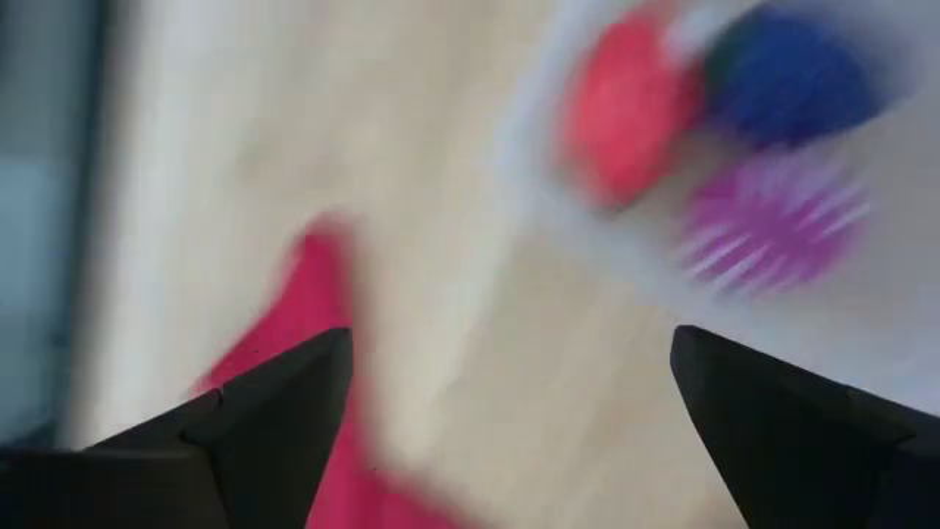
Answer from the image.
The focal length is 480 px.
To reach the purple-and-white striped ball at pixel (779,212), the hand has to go right.
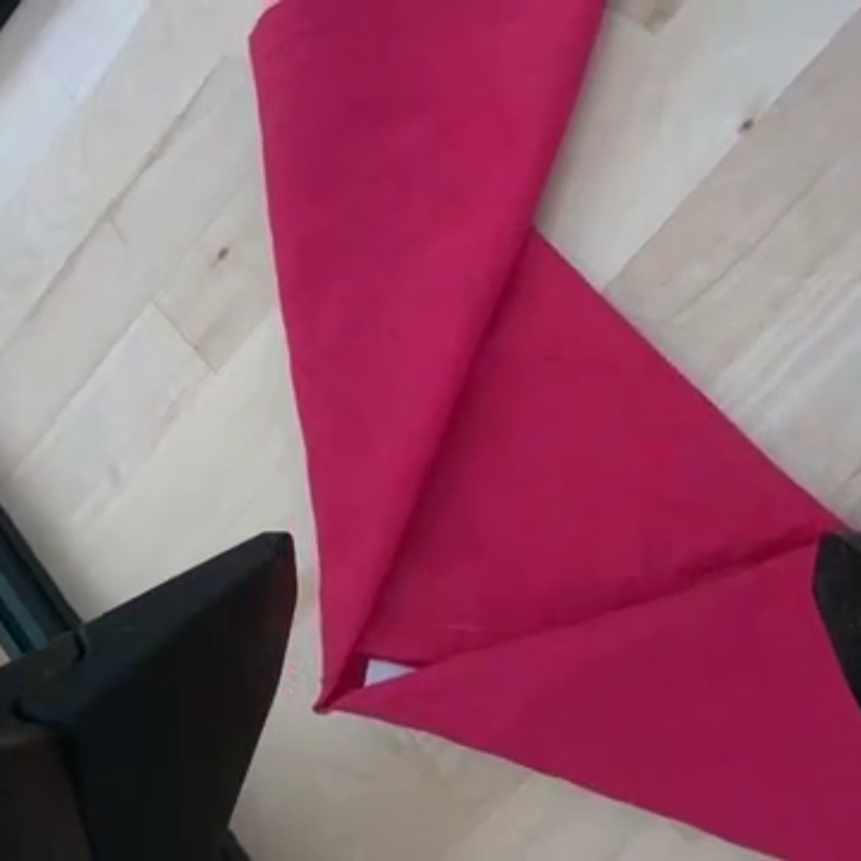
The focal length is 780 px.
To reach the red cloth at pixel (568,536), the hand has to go right.
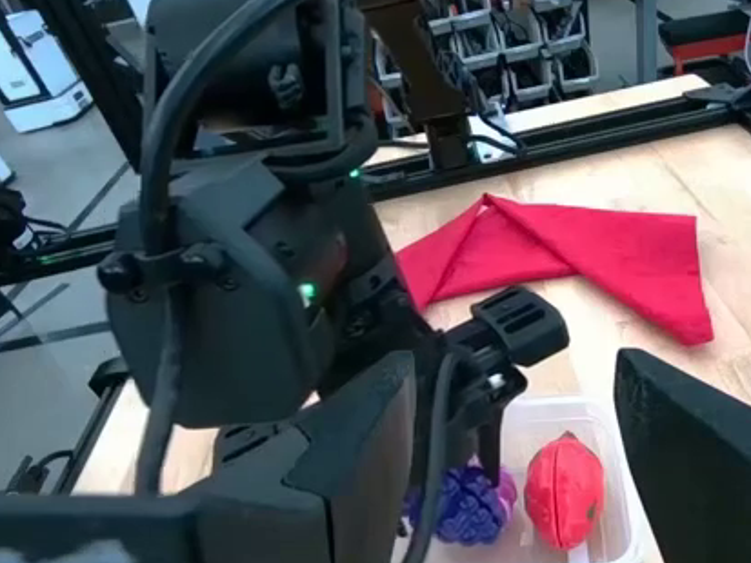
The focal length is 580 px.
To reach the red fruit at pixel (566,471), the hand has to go right.
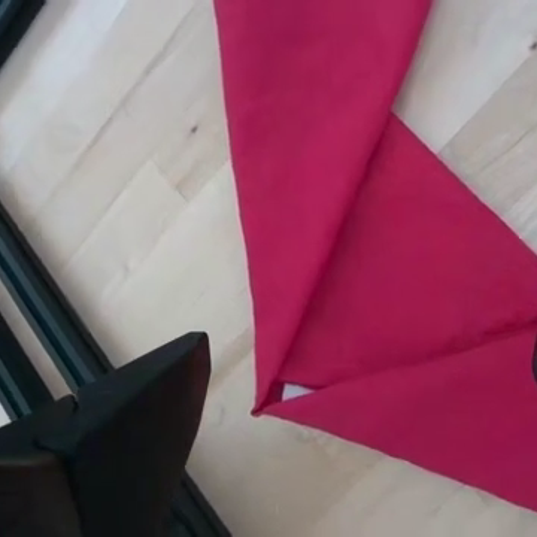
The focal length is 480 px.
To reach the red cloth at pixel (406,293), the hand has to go right.
